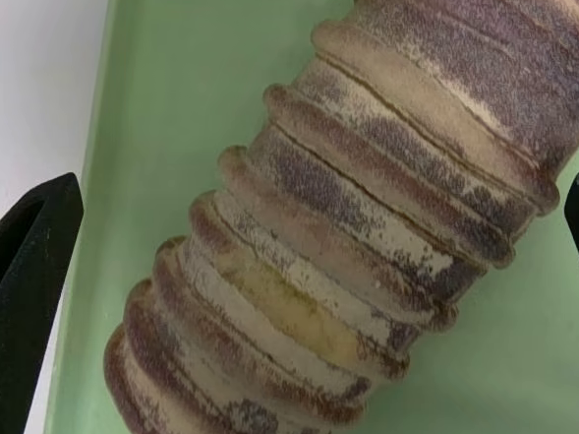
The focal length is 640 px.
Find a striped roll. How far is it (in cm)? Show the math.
Pixel: (361, 208)
Edge pixels: (259, 132), (465, 293)
Span in pixels = sqrt((465 - 259)^2 + (293 - 132)^2) = 261 px
Actual span: about 6.0 cm
Distance from the camera = focal length * actual span / span in pixels = 640 * 6.0 / 261 = 14.7 cm
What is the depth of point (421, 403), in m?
0.18
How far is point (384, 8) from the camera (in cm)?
14.0
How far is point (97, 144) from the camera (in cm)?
20.2
